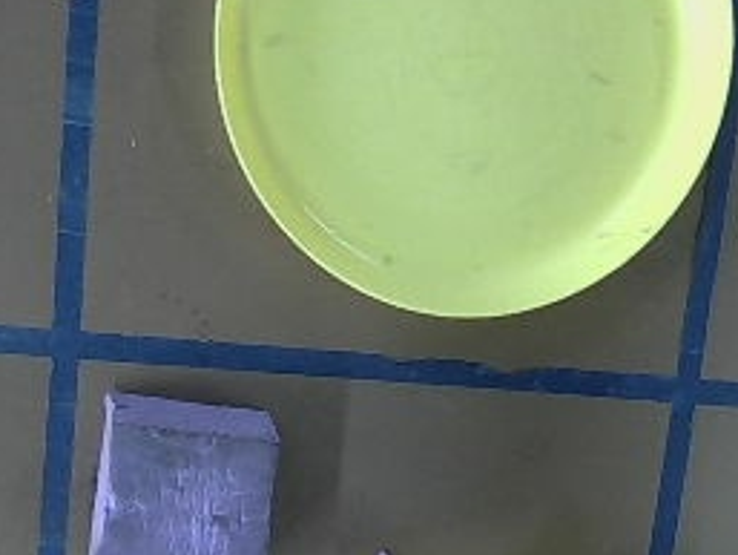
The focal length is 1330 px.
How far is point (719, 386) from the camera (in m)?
0.520
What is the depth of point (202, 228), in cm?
47.7
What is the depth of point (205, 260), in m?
0.479
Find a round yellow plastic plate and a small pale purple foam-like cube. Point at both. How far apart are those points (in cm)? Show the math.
Round yellow plastic plate: at (472, 10), depth ≈ 47.3 cm
Small pale purple foam-like cube: at (179, 539), depth ≈ 44.0 cm
Gap in the image plane ≈ 21.2 cm
Depth gap = 47.3 - 44.0 = 3.3 cm
Total distance = sqrt(gap in the image plane^2 + depth gap^2) = sqrt(21.2^2 + 3.3^2) = 21.5 cm
